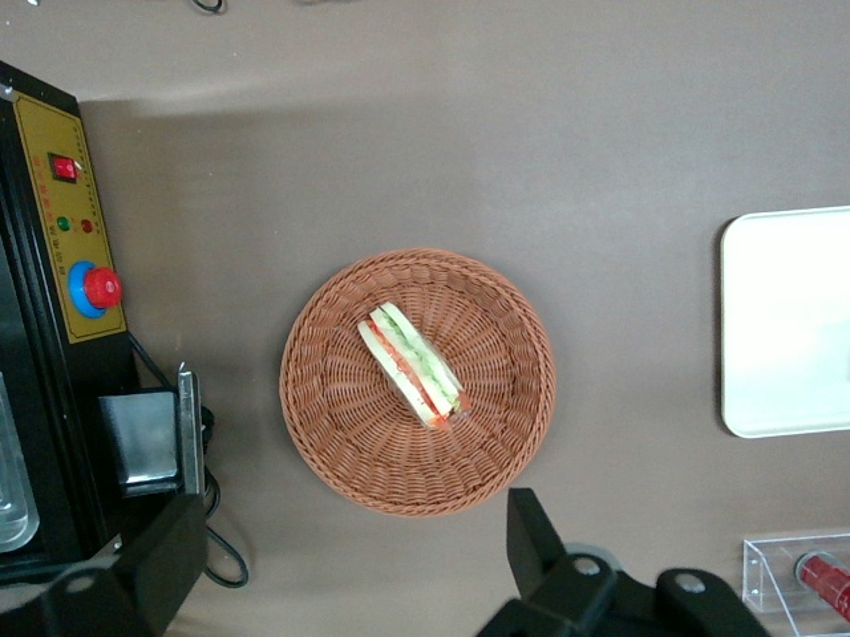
From this photo, how wide is the basket? Round it. 0.29 metres
The bread is how far from the camera? Round it. 0.51 metres
